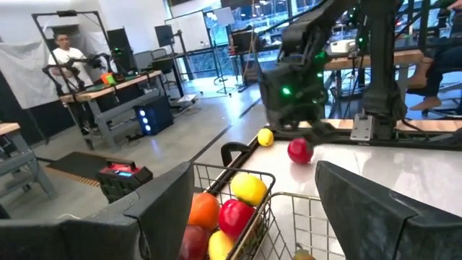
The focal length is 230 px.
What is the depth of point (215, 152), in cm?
269.1
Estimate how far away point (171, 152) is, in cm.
293.8
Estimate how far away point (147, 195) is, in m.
0.07
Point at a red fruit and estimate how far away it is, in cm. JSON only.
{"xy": [236, 211], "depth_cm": 39.4}
